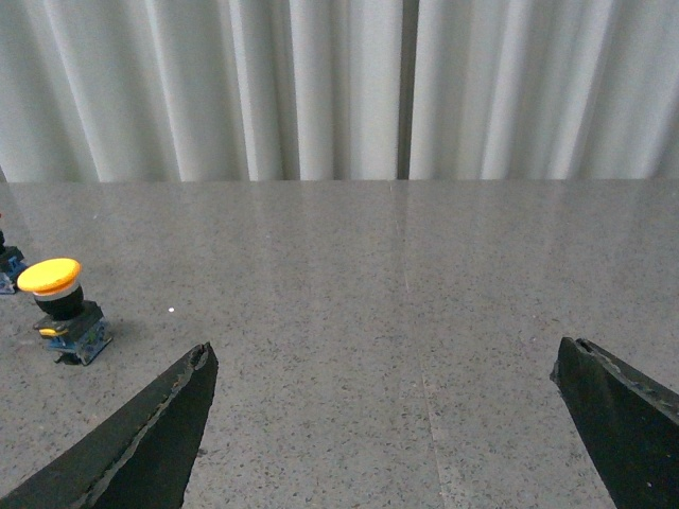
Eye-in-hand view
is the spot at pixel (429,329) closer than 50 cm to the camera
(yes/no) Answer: Yes
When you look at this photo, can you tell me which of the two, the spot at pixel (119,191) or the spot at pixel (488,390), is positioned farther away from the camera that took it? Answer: The spot at pixel (119,191)
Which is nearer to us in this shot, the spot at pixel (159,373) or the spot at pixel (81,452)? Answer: The spot at pixel (81,452)
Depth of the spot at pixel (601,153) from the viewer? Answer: ~67.0 cm
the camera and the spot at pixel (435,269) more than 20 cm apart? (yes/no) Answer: Yes
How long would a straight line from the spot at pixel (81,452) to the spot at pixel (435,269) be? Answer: ~39.5 cm
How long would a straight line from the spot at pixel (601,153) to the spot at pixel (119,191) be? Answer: ~76.4 cm
